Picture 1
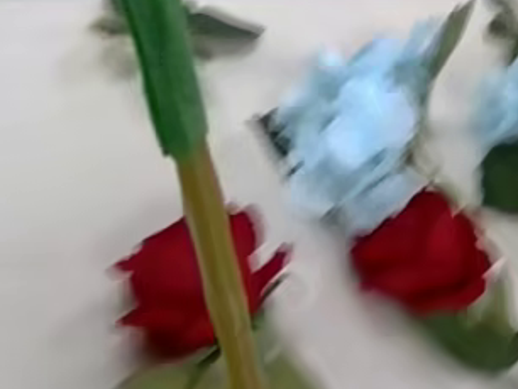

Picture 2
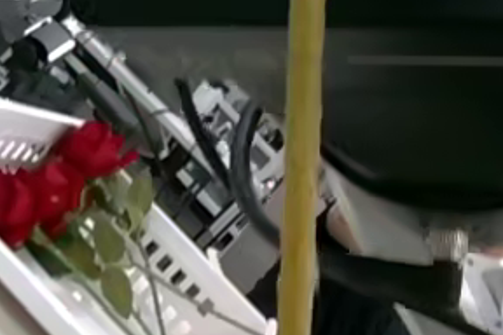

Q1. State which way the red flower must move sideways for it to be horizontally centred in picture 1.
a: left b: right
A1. a

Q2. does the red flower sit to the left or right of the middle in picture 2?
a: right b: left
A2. b

